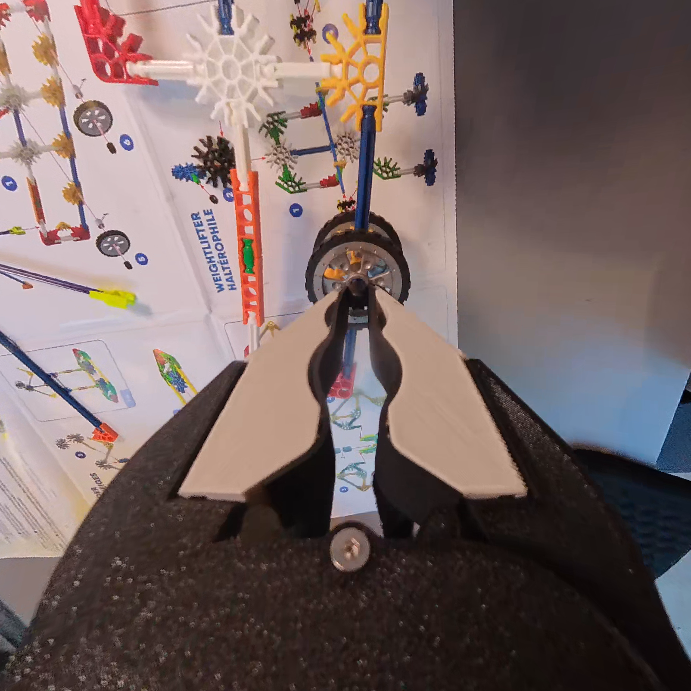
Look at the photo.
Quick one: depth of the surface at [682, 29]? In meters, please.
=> Roughly 0.138 m from the viewpoint.
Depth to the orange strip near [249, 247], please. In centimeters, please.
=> It's about 16.2 cm away.
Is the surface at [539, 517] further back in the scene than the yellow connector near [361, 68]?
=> No.
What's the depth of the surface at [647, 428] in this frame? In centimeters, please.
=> Looks like 24.5 cm.
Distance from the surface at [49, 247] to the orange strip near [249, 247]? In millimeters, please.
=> Somewhere around 115 mm.
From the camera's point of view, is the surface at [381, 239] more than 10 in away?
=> No.
